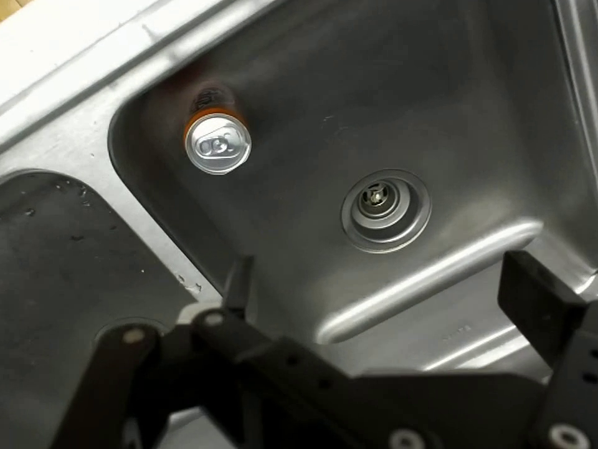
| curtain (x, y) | No curtain in view |
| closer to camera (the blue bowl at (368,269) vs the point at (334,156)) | No blue bowl visible |
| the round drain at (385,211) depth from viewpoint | 0.582 m |
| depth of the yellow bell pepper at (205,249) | Can't see any yellow bell pepper |
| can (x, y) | (218,144) |
